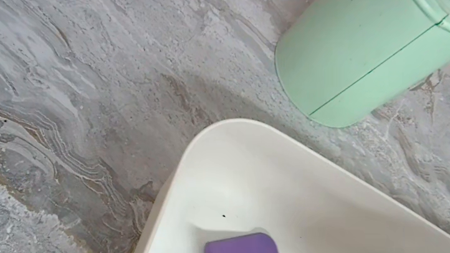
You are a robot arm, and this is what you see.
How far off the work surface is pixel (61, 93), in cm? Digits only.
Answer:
0.0
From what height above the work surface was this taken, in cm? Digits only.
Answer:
28.1
